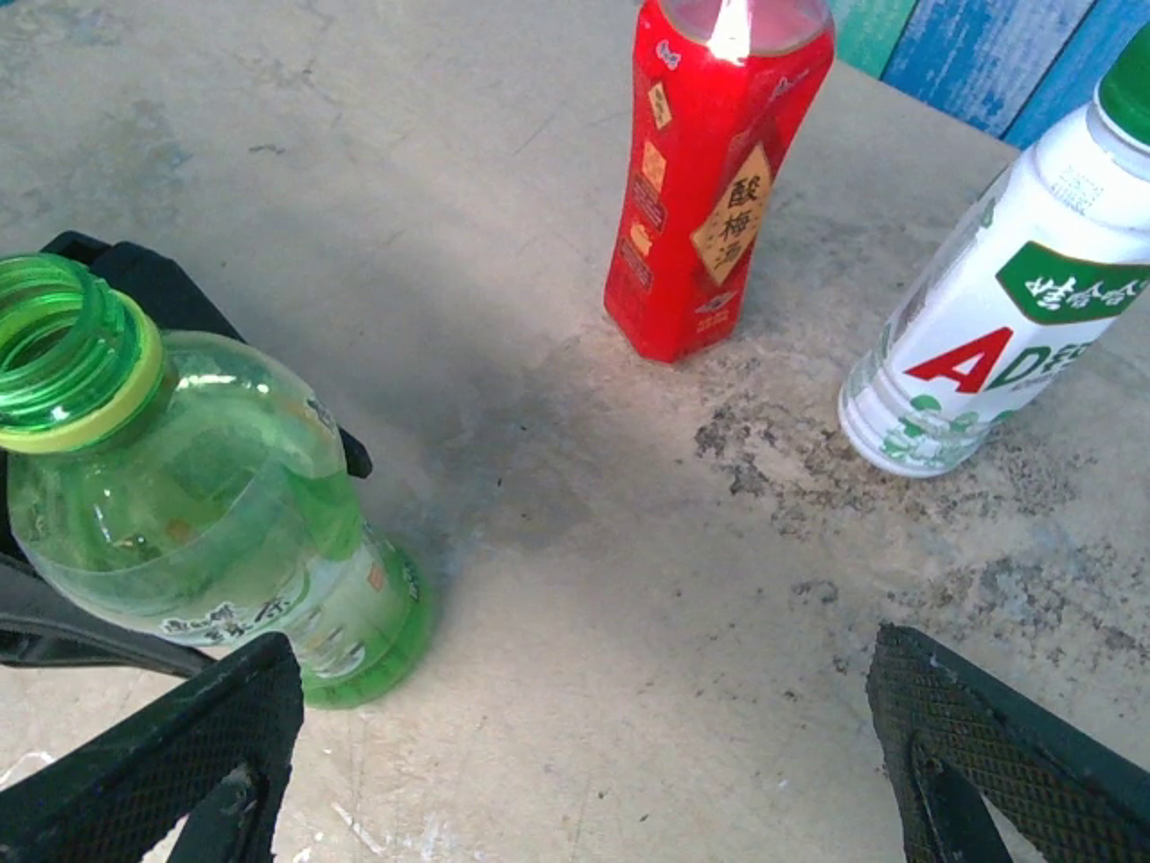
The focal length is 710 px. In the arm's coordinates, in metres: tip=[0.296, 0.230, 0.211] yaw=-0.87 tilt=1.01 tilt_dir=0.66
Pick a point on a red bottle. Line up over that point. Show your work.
Red bottle: at (721, 182)
Going straight down, the gripper lands at: (562, 778)
Gap right in the image ≈ 0.057 m
Gap up in the image ≈ 0.194 m
Image right, in the arm's axes = (cos(yaw), sin(yaw)) = (cos(-0.87), sin(-0.87)) = (0.645, -0.764)
Image up, in the arm's axes = (-sin(yaw), cos(yaw)) = (0.764, 0.645)
Move = gap right × image right + gap up × image up = 0.057 × (0.645, -0.764) + 0.194 × (0.764, 0.645) = (0.185, 0.082) m
New position = tip + move = (0.296, 0.230) + (0.185, 0.082) = (0.481, 0.312) m
Distance to move = √(0.185² + 0.082²) = 0.202 m
Already lined up (within 0.02 m)? 0.202 ≥ 0.02, so no
